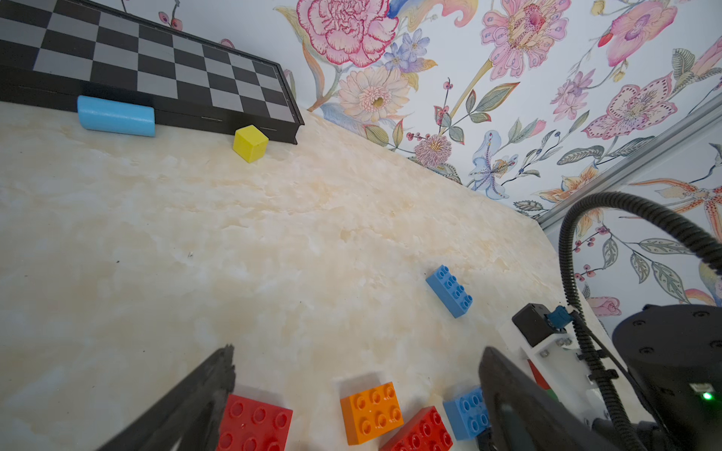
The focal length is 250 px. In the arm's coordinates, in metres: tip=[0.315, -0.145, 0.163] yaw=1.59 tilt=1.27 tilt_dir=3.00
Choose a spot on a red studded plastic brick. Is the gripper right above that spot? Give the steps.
Red studded plastic brick: at (253, 424)
Where the gripper would land: (268, 417)
Error right in the image ≈ -0.009 m
Error up in the image ≈ -0.005 m
Image right, in the arm's axes = (cos(yaw), sin(yaw)) = (cos(1.59), sin(1.59)) = (-0.019, 1.000)
Image up, in the arm's axes = (-sin(yaw), cos(yaw)) = (-1.000, -0.019)
Move = error right × image right + error up × image up = -0.009 × (-0.019, 1.000) + (-0.005) × (-1.000, -0.019) = (0.005, -0.009) m
Target = tip + move = (0.315, -0.145) + (0.005, -0.009) = (0.320, -0.154) m
Distance to move = √(0.005² + (-0.009)²) = 0.010 m
Lined up (within 0.02 m)? 0.010 < 0.02, so yes
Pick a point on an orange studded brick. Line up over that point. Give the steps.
Orange studded brick: at (371, 409)
Where the gripper would land: (268, 417)
Error right in the image ≈ 0.084 m
Error up in the image ≈ 0.010 m
Image right, in the arm's axes = (cos(yaw), sin(yaw)) = (cos(1.59), sin(1.59)) = (-0.019, 1.000)
Image up, in the arm's axes = (-sin(yaw), cos(yaw)) = (-1.000, -0.019)
Move = error right × image right + error up × image up = 0.084 × (-0.019, 1.000) + 0.010 × (-1.000, -0.019) = (-0.012, 0.084) m
Target = tip + move = (0.315, -0.145) + (-0.012, 0.084) = (0.303, -0.061) m
Distance to move = √((-0.012)² + 0.084²) = 0.085 m
Lined up to begin with (within 0.02 m)? 0.085 ≥ 0.02, so no
